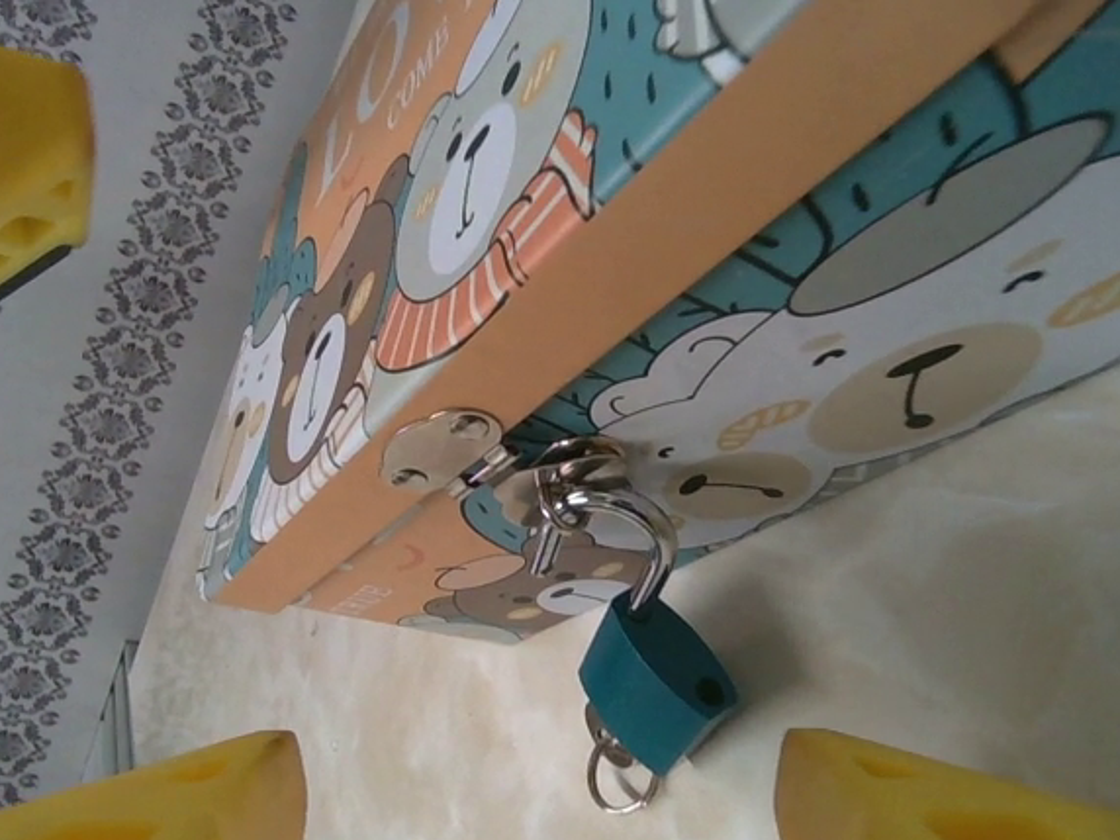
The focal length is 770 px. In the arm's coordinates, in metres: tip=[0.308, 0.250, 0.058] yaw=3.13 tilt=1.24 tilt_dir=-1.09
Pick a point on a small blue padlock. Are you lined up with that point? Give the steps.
Small blue padlock: at (654, 676)
Spot straight below the gripper: (791, 799)
Offset right in the image ≈ -0.005 m
Offset up in the image ≈ 0.017 m
Image right, in the arm's axes = (cos(yaw), sin(yaw)) = (cos(3.13), sin(3.13)) = (-1.000, 0.012)
Image up, in the arm's axes = (-sin(yaw), cos(yaw)) = (-0.012, -1.000)
Move = offset right × image right + offset up × image up = -0.005 × (-1.000, 0.012) + 0.017 × (-0.012, -1.000) = (0.005, -0.017) m
Target = tip + move = (0.308, 0.250) + (0.005, -0.017) = (0.313, 0.233) m
Distance to move = √(0.005² + (-0.017)²) = 0.018 m
Lined up (within 0.02 m)? 0.018 < 0.02, so yes
